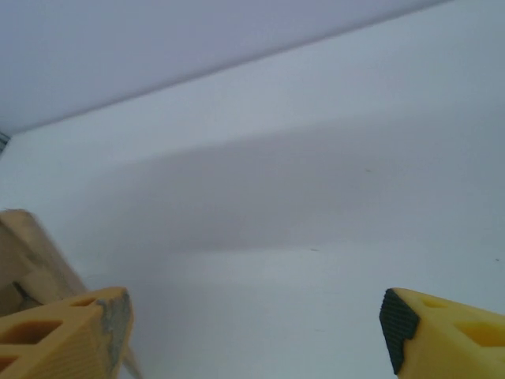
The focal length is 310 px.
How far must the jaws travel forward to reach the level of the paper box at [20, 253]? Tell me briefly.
83 mm more.
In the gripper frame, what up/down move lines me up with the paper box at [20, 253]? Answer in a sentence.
Move the gripper 46 mm down.
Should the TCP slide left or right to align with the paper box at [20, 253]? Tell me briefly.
Left, that's it.
